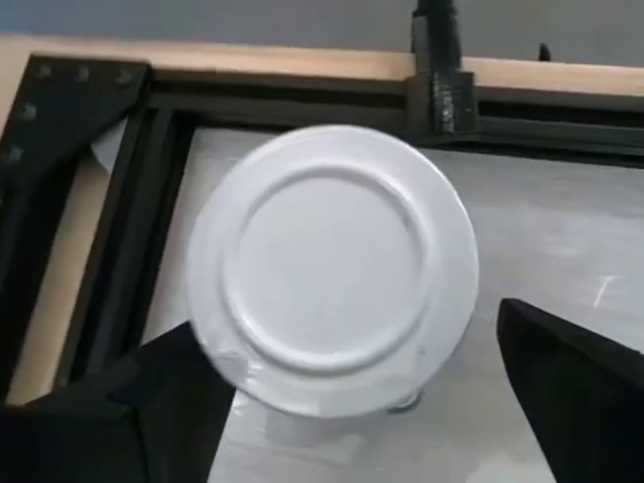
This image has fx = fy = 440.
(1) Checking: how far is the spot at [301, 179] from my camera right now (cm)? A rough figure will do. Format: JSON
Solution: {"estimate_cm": 8}
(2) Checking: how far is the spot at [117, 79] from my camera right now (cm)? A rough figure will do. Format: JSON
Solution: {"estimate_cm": 19}
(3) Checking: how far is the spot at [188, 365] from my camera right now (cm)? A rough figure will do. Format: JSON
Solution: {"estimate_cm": 7}
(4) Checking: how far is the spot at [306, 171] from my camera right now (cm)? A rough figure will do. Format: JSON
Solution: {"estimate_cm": 8}
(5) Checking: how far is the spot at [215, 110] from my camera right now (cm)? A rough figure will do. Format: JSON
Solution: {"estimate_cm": 19}
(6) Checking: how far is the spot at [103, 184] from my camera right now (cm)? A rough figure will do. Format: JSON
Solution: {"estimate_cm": 20}
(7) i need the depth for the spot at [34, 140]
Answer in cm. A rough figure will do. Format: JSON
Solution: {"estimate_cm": 19}
